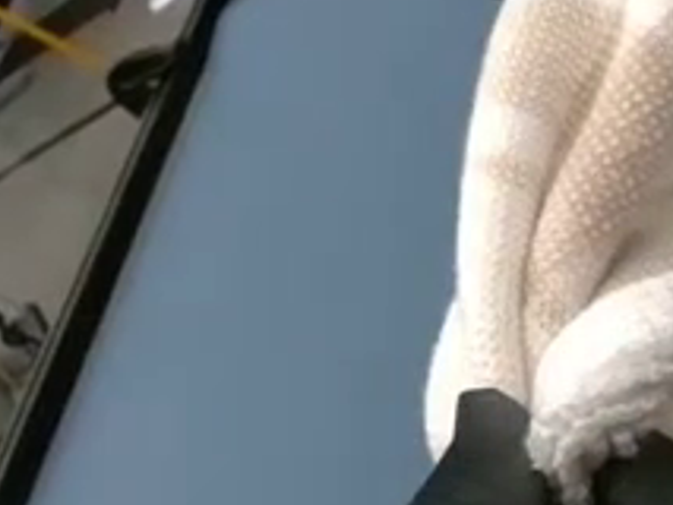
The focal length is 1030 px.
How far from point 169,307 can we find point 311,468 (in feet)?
0.637

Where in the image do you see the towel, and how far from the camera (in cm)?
(605, 408), 9.4 cm

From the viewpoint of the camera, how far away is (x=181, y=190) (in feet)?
2.126

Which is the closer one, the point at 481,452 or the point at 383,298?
the point at 481,452

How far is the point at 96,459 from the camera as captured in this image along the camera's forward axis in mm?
533

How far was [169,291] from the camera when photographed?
1.897 feet

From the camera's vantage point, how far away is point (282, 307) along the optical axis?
479 millimetres

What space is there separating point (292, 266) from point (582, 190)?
0.380 metres

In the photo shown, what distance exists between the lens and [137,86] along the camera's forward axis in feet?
2.448

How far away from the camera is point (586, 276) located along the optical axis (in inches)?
4.59

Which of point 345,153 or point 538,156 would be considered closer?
point 538,156

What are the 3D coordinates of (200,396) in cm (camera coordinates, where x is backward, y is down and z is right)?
(-49.3, 6.8, -6.3)

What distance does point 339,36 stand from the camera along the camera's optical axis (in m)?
0.599

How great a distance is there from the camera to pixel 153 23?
4.098m

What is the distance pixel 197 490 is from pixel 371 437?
106mm

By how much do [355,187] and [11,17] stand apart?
16.520 feet

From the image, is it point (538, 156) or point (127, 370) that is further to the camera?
point (127, 370)

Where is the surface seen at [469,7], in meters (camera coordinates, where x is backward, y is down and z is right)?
(-0.503, -0.120, 0.066)
